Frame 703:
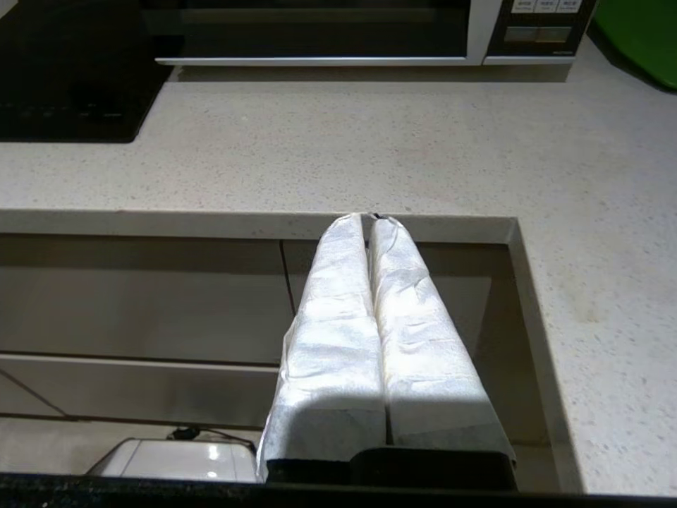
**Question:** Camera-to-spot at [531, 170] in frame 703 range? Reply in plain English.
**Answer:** The camera sees the spot at [531, 170] in frame 703 at a depth of 0.45 m.

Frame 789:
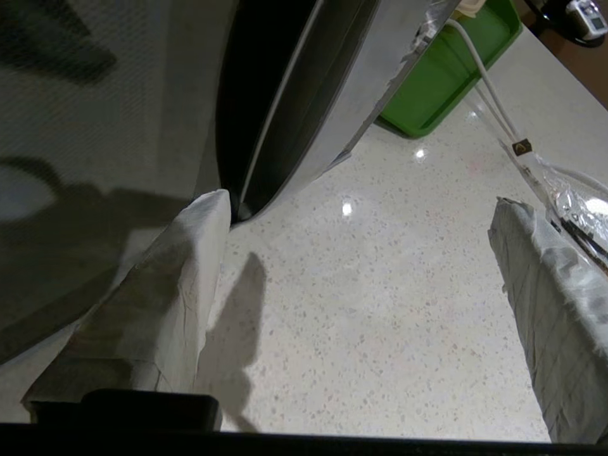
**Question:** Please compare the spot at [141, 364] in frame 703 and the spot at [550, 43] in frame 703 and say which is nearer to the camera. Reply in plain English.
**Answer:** Checking the spot at [141, 364] in frame 703 against the spot at [550, 43] in frame 703, the one with less depth is the spot at [550, 43] in frame 703.

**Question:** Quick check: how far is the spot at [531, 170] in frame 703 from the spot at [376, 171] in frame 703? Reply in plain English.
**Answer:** Going straight from the spot at [531, 170] in frame 703 to the spot at [376, 171] in frame 703 covers 0.15 m.

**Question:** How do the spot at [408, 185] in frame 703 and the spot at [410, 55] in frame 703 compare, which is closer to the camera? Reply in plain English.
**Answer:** The nearer to the camera, of the spot at [408, 185] in frame 703 and the spot at [410, 55] in frame 703, is the spot at [408, 185] in frame 703.

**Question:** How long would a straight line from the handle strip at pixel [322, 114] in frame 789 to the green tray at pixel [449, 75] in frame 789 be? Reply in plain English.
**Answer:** Straight-line distance, the handle strip at pixel [322, 114] in frame 789 to the green tray at pixel [449, 75] in frame 789: 0.37 m.

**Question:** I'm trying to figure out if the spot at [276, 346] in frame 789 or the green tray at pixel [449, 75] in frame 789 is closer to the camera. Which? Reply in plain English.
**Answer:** From the camera's viewpoint, the closer of the spot at [276, 346] in frame 789 and the green tray at pixel [449, 75] in frame 789 is the spot at [276, 346] in frame 789.

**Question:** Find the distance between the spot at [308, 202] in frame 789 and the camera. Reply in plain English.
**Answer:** The spot at [308, 202] in frame 789 sits 0.32 m from the camera.

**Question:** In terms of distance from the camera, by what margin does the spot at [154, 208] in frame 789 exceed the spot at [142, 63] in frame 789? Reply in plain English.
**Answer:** The extra depth of the spot at [154, 208] in frame 789 over the spot at [142, 63] in frame 789 is 0.07 m.

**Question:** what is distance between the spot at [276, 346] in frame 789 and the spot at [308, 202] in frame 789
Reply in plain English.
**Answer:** distance from the spot at [276, 346] in frame 789 to the spot at [308, 202] in frame 789 is roughly 0.11 m

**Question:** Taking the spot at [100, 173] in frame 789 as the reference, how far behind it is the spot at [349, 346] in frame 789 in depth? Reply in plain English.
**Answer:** Taking the spot at [100, 173] in frame 789 as the reference, the spot at [349, 346] in frame 789 is farther away by 0.14 m.

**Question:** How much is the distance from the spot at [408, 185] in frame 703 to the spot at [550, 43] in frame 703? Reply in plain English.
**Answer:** From the spot at [408, 185] in frame 703 to the spot at [550, 43] in frame 703 it is 0.24 m.

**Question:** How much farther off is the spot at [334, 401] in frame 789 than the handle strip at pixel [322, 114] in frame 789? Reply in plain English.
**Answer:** Relative to the camera, the spot at [334, 401] in frame 789 is deeper than the handle strip at pixel [322, 114] in frame 789 by 0.11 m.

